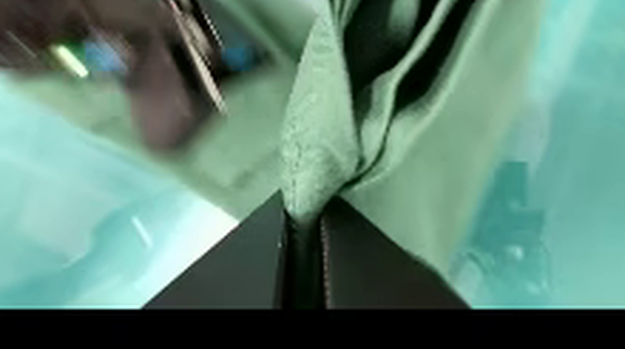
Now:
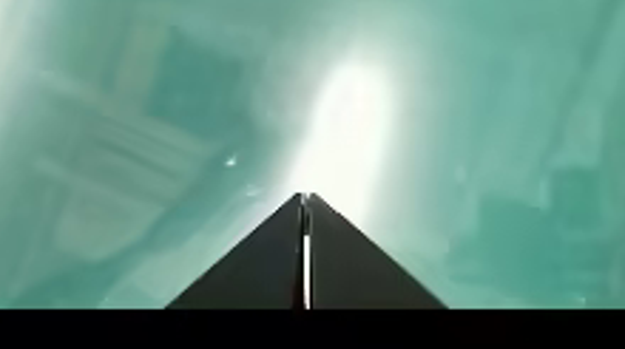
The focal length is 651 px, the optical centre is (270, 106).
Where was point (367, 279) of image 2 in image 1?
on the gripper
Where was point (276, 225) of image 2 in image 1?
on the gripper
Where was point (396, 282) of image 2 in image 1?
on the gripper
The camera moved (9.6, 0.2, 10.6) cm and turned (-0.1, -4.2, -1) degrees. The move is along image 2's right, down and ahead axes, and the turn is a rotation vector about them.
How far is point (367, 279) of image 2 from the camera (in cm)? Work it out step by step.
Match in image 1: it moves with the camera, so can't triangulate
Depth ≈ 11.3 cm
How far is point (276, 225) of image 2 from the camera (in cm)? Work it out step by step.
Match in image 1: it moves with the camera, so can't triangulate
Depth ≈ 14.1 cm
